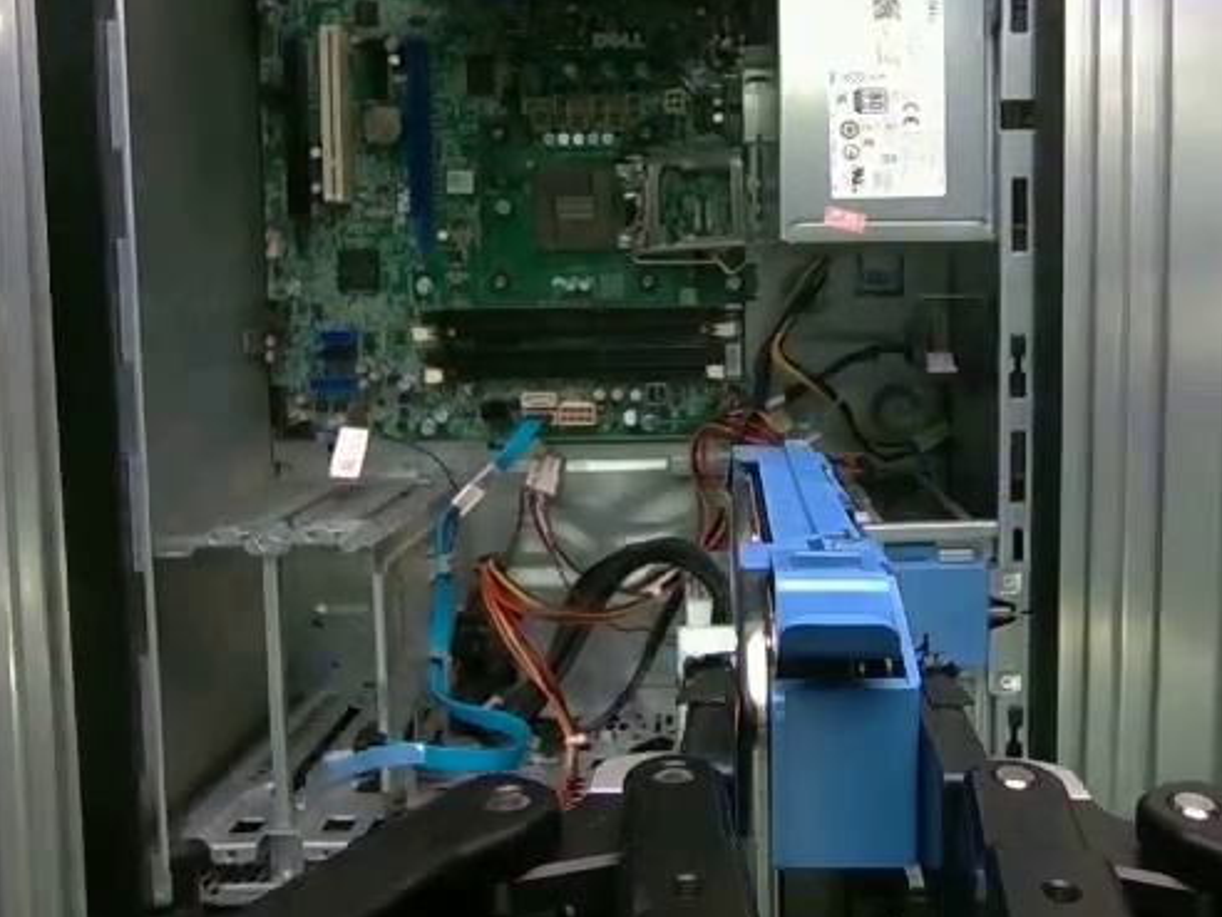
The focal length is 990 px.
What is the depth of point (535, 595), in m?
0.496
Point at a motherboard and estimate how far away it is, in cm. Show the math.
Location: (515, 195)
Edges: (267, 201), (759, 194)
Apparent size = √((759 − 267)² + (201 − 194)²) = 492 px
Real size ≈ 24.7 cm
Distance = focal length × real size / apparent size = 990 × 24.7 / 492 = 49.7 cm
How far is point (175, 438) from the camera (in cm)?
39.1
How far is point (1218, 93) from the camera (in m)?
0.518
